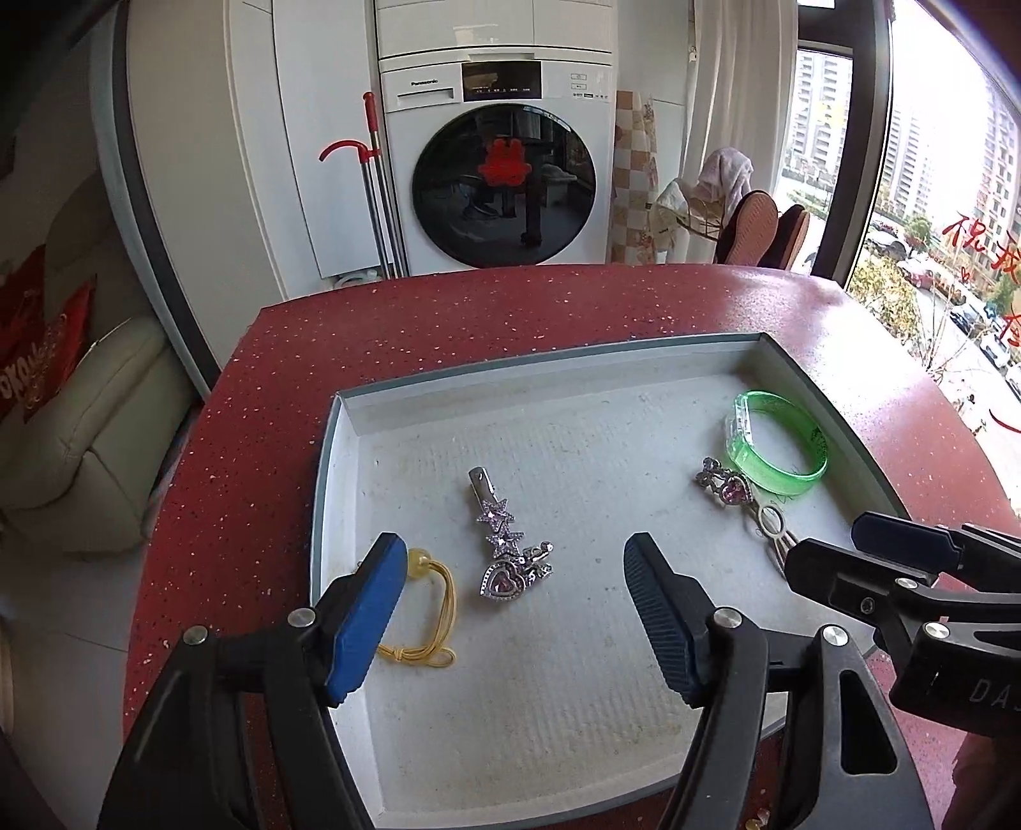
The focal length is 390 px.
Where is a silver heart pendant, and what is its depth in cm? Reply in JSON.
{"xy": [501, 580], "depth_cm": 15.6}
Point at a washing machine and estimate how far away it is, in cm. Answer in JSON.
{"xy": [501, 145], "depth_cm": 79.5}
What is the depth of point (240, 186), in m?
0.51
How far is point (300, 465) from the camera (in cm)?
21.7
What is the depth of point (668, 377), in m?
0.24
